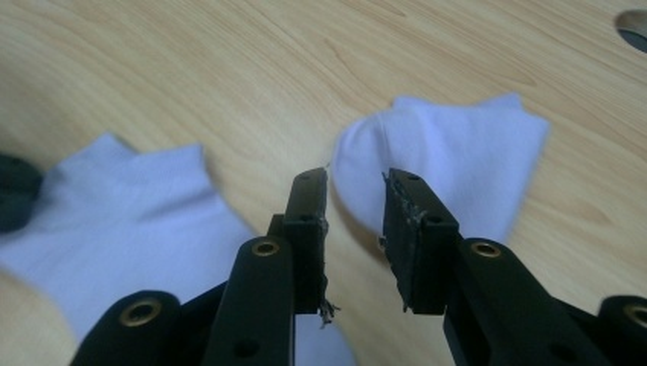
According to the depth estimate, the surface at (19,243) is 0.146m from the camera.
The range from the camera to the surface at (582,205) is 0.171m.
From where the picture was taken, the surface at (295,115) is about 0.192m away.
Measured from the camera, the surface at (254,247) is 0.074m away.
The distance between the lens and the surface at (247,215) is 0.163m.
